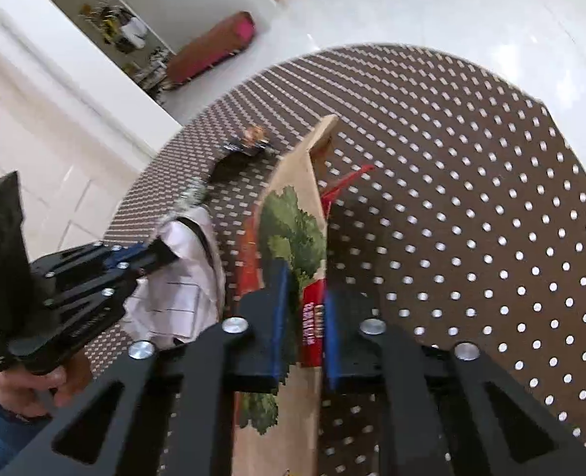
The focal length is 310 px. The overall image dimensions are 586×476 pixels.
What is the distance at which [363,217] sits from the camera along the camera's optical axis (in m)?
0.168

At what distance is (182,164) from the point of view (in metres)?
0.346

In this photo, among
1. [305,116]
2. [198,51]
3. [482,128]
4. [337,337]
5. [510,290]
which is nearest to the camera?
[337,337]

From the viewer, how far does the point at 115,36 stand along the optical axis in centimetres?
280.3

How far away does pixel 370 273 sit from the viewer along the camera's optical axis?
15.1 centimetres

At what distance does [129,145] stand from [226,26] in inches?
69.59

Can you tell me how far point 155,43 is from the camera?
9.520 feet

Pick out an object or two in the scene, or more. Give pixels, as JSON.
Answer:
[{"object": "kraft paper bag", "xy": [298, 223]}]

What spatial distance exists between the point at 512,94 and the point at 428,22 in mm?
1758

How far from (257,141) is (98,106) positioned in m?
1.633

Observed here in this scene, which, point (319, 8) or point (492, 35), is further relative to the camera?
point (319, 8)

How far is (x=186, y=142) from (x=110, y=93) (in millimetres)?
1498

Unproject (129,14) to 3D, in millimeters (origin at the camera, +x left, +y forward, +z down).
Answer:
(2016, 2539, -2562)

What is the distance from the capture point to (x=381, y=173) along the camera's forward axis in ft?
0.569

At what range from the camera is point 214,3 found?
2.428 metres

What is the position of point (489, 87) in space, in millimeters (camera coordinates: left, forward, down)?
(-130, 154, -95)

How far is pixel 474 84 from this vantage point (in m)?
0.160

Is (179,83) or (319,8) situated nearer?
(319,8)
